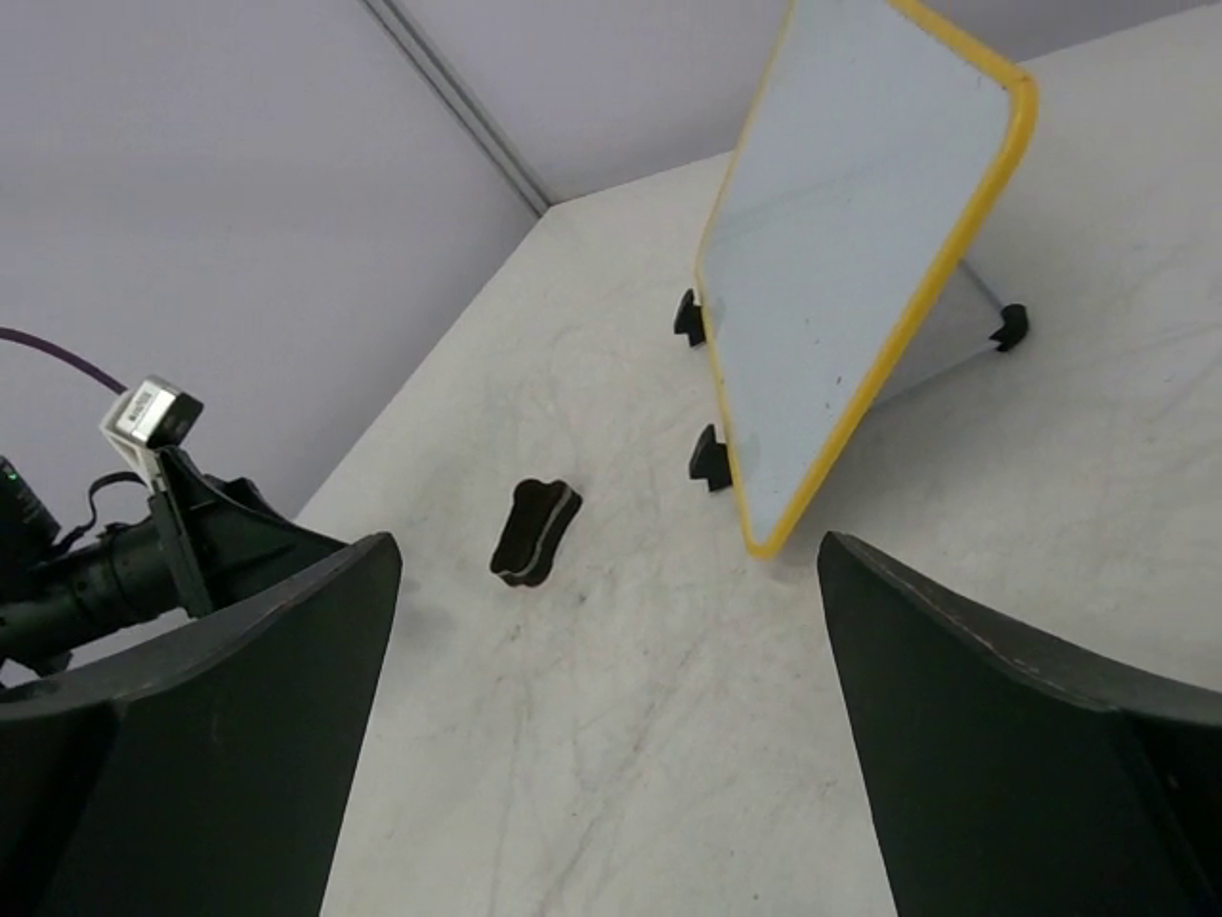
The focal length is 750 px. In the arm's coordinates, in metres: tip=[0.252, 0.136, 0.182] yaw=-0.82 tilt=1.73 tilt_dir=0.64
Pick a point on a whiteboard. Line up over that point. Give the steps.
Whiteboard: pixel (888, 125)
Where the gripper would land: (933, 861)
Offset right in the image ≈ 0.104 m, after correcting for the viewing angle (in raw pixels, the point is left of the landing spot)
Offset up in the image ≈ 0.202 m
Image right, in the arm's axes = (cos(yaw), sin(yaw)) = (cos(-0.82), sin(-0.82)) = (0.682, -0.731)
Image up, in the arm's axes = (-sin(yaw), cos(yaw)) = (0.731, 0.682)
Move = offset right × image right + offset up × image up = 0.104 × (0.682, -0.731) + 0.202 × (0.731, 0.682) = (0.219, 0.062) m
Target = tip + move = (0.252, 0.136) + (0.219, 0.062) = (0.471, 0.198) m
Distance to move = √(0.219² + 0.062²) = 0.228 m
Already lined up (within 0.02 m)? 0.228 ≥ 0.02, so no
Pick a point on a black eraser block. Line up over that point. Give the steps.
Black eraser block: pixel (545, 507)
Where the gripper would land: (933, 861)
Offset right in the image ≈ -0.161 m
Offset up in the image ≈ 0.248 m
Image right, in the arm's axes = (cos(yaw), sin(yaw)) = (cos(-0.82), sin(-0.82)) = (0.682, -0.731)
Image up, in the arm's axes = (-sin(yaw), cos(yaw)) = (0.731, 0.682)
Move = offset right × image right + offset up × image up = -0.161 × (0.682, -0.731) + 0.248 × (0.731, 0.682) = (0.071, 0.287) m
Target = tip + move = (0.252, 0.136) + (0.071, 0.287) = (0.323, 0.423) m
Distance to move = √(0.071² + 0.287²) = 0.296 m
Already lined up (within 0.02 m)? 0.296 ≥ 0.02, so no
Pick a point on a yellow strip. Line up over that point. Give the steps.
Yellow strip: pixel (1024, 96)
Where the gripper would land: (933, 861)
Offset right in the image ≈ 0.127 m
Offset up in the image ≈ 0.122 m
Image right, in the arm's axes = (cos(yaw), sin(yaw)) = (cos(-0.82), sin(-0.82)) = (0.682, -0.731)
Image up, in the arm's axes = (-sin(yaw), cos(yaw)) = (0.731, 0.682)
Move = offset right × image right + offset up × image up = 0.127 × (0.682, -0.731) + 0.122 × (0.731, 0.682) = (0.176, -0.010) m
Target = tip + move = (0.252, 0.136) + (0.176, -0.010) = (0.428, 0.126) m
Distance to move = √(0.176² + (-0.010)²) = 0.176 m
Already lined up (within 0.02 m)? 0.176 ≥ 0.02, so no
